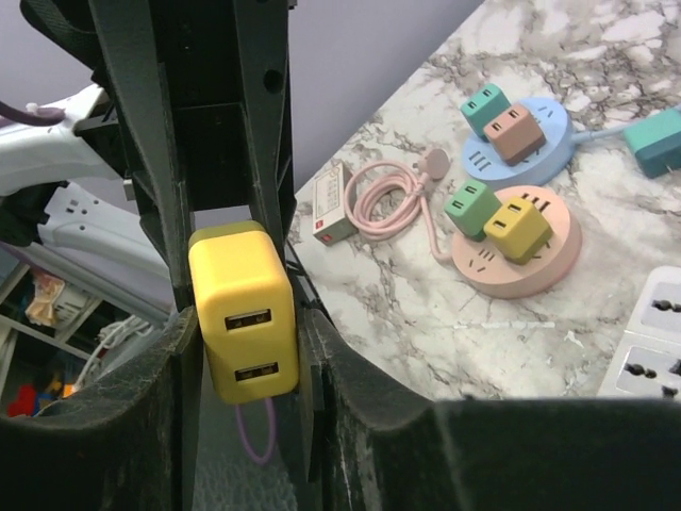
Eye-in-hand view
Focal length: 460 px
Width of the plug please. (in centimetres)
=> I'd say 2.5 centimetres.
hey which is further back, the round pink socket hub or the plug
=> The more distant is the round pink socket hub.
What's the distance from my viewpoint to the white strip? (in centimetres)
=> Somewhere near 29.8 centimetres.
